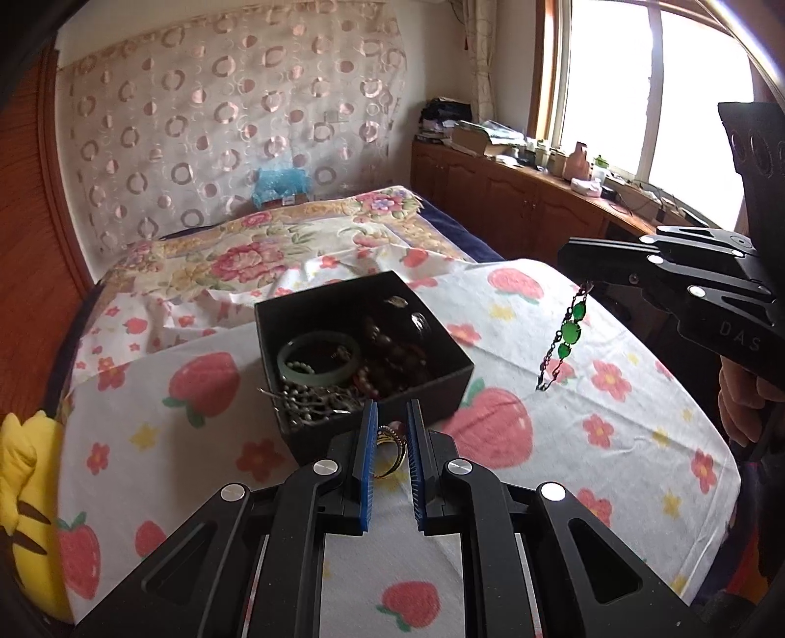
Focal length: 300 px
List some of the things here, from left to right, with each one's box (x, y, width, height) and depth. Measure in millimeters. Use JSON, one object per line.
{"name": "floral blanket", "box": [69, 187, 402, 202], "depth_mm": 751}
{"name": "blue plastic bag", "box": [252, 168, 60, 42], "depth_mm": 1649}
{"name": "black box", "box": [255, 271, 218, 195], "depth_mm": 264}
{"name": "jade bangle", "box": [277, 331, 84, 56], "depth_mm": 227}
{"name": "wooden cabinet", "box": [411, 142, 243, 124], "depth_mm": 1366}
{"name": "cardboard box", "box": [451, 126, 59, 31], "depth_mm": 1422}
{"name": "pink bottle", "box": [564, 142, 26, 39], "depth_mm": 1145}

